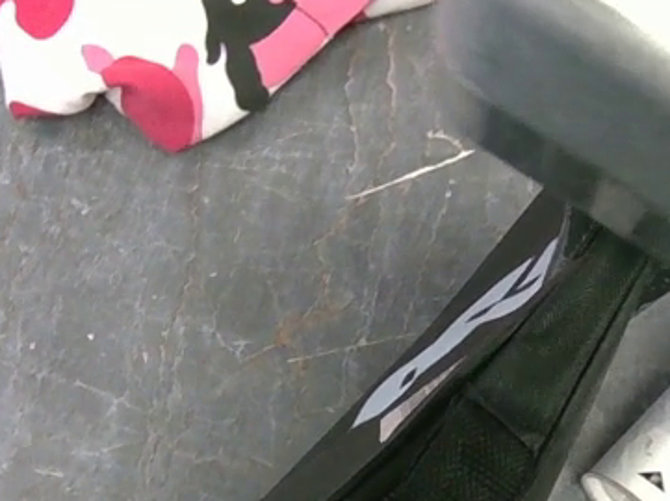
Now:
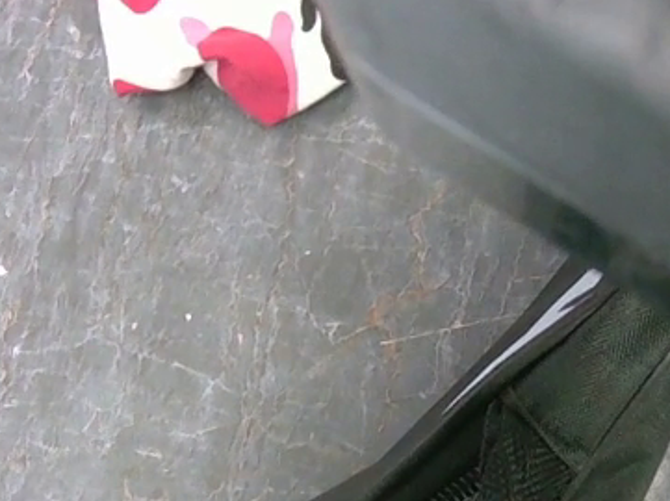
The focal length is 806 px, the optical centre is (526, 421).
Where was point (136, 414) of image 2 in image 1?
[35, 434]
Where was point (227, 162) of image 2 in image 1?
[129, 186]
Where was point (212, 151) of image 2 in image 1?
[114, 175]
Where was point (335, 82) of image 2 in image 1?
[239, 113]
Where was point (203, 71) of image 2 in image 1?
[105, 97]
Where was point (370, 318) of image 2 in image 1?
[277, 336]
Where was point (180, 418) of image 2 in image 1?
[83, 436]
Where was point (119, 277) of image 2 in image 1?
[15, 297]
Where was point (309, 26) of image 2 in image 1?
[213, 60]
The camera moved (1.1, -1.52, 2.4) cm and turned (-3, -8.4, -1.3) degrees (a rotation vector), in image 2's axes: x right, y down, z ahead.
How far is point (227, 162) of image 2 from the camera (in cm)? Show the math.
Same point in image 1: (129, 186)
Lens distortion: small
Corrected for the turn = (129, 186) rotated by (3, 8.4, 1.3) degrees = (267, 147)
Shift in x = 267 - 227 = 40 px
Pixels from centre = 267 - 526 = -259 px
Depth = (focal length * move right - pixels from centre * move ahead) / shift = (806 * 1.1 - (-259) * 2.4) / 40 = (886.6 - (-621.6)) / 40 = 1508.2 / 40 = 37.7 cm
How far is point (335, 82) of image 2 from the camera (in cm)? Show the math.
Same point in image 1: (239, 113)
Lens distortion: small
Corrected for the turn = (239, 113) rotated by (3, 8.4, 1.3) degrees = (369, 72)
Shift in x = 369 - 335 = 34 px
Pixels from centre = 369 - 526 = -157 px
Depth = (focal length * move right - pixels from centre * move ahead) / shift = (806 * 1.1 - (-157) * 2.4) / 34 = (886.6 - (-376.8)) / 34 = 1263.4 / 34 = 37.2 cm
